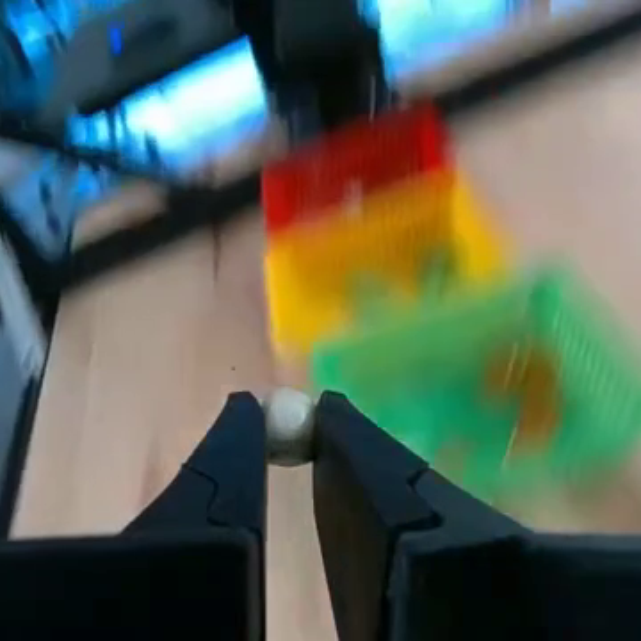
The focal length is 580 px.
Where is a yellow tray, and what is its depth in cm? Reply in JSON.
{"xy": [374, 241], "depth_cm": 44.2}
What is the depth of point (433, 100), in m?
0.565
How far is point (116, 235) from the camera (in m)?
0.643
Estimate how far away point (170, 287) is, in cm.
56.2
